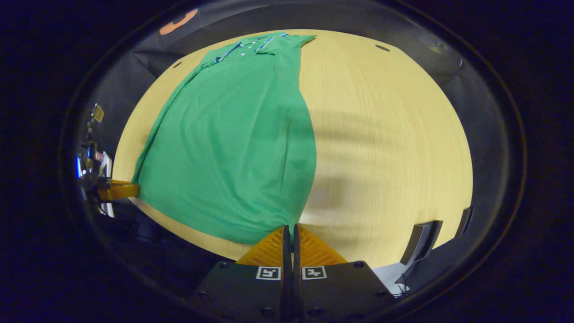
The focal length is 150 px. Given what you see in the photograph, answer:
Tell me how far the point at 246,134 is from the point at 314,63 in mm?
201

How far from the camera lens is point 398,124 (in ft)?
0.503

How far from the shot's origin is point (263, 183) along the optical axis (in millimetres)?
152

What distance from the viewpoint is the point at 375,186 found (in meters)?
0.140

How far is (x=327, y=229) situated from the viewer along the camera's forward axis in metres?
0.137

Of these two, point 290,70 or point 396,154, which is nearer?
point 396,154

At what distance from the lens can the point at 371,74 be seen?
0.184 metres

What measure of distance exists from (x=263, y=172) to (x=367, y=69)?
288 millimetres

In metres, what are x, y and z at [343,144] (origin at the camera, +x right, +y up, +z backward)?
(0.063, 0.028, -0.157)

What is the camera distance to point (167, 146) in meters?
0.180

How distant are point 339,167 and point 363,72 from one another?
0.721 ft

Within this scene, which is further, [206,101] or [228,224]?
[206,101]

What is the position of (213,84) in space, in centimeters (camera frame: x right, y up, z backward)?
(-14.3, 17.8, -20.8)

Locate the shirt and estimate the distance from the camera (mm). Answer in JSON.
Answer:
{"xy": [233, 143], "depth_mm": 168}

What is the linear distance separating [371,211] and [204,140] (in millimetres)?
233

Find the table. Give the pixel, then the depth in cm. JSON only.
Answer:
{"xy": [385, 134], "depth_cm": 15.3}

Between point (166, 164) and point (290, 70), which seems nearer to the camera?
point (166, 164)

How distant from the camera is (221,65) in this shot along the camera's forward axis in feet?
0.757

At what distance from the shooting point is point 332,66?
0.196 metres
